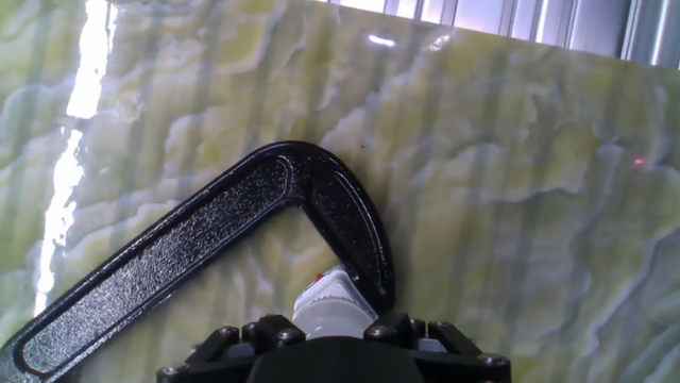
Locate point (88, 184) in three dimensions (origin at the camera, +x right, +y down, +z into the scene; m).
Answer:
(-0.179, -0.002, 0.339)

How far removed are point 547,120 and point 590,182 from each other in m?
0.051

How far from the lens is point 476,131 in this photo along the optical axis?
0.330 metres

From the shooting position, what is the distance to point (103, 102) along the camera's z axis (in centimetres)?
33.8

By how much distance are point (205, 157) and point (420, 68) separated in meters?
0.161

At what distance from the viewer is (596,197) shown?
12.90 inches

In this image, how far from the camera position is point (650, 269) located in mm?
327

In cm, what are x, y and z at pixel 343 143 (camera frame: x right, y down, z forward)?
(0.0, -3.0, 33.3)

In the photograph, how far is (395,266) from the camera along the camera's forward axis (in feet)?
1.093

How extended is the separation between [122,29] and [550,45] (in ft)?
0.969

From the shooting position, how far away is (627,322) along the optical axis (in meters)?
0.328

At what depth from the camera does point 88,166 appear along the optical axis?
0.338m

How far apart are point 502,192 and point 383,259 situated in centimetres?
9.5

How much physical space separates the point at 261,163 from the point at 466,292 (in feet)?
0.544

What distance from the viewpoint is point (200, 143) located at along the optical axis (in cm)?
33.6

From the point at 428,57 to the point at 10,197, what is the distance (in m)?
0.310

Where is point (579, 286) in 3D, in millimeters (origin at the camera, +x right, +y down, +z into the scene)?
(161, 68, 328)

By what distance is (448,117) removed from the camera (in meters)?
0.330
